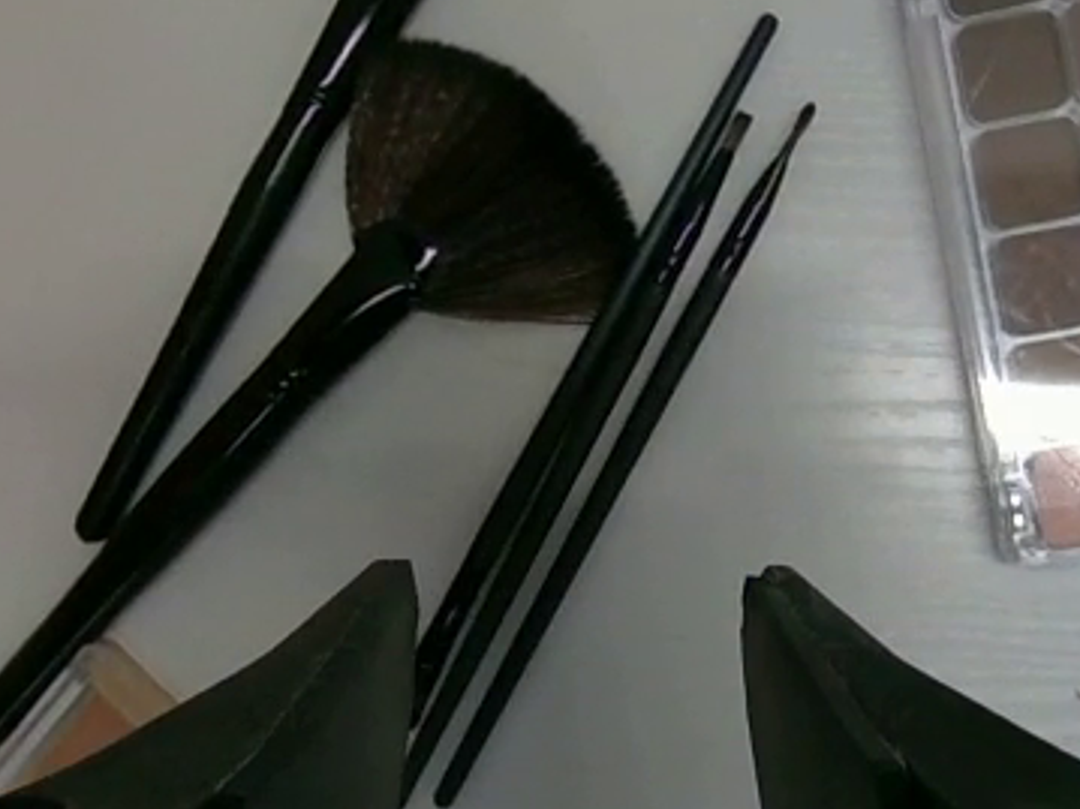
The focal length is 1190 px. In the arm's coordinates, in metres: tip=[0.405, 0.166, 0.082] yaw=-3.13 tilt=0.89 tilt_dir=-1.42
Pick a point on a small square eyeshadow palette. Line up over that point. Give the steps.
Small square eyeshadow palette: at (1054, 43)
Where the gripper would land: (658, 533)
Gap right in the picture ≈ 0.079 m
Gap up in the picture ≈ 0.096 m
Picture right, in the arm's axes = (cos(yaw), sin(yaw)) = (cos(-3.13), sin(-3.13)) = (-1.000, -0.012)
Picture up, in the arm's axes = (-sin(yaw), cos(yaw)) = (0.012, -1.000)
Move = gap right × picture right + gap up × picture up = 0.079 × (-1.000, -0.012) + 0.096 × (0.012, -1.000) = (-0.078, -0.097) m
New position = tip + move = (0.405, 0.166) + (-0.078, -0.097) = (0.327, 0.069) m
Length of the move = √((-0.078)² + (-0.097)²) = 0.124 m
Already lined up (within 0.02 m)? 0.124 ≥ 0.02, so no
